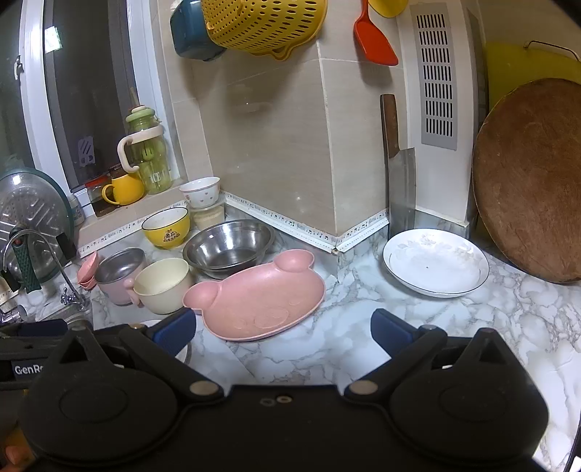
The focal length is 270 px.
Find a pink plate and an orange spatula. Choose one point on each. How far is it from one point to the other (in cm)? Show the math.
Pink plate: pixel (263, 300), depth: about 44.0 cm
Orange spatula: pixel (376, 46), depth: about 32.1 cm
Difference in the image plane: about 43.9 cm
Depth difference = 44.0 - 32.1 = 11.9 cm
Distance = sqrt(difference in the image plane^2 + depth difference^2) = sqrt(43.9^2 + 11.9^2) = 45.5 cm
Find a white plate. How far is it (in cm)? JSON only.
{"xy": [436, 263], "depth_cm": 46.0}
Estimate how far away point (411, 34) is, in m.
0.359
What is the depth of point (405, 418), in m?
0.044
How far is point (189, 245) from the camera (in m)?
0.544
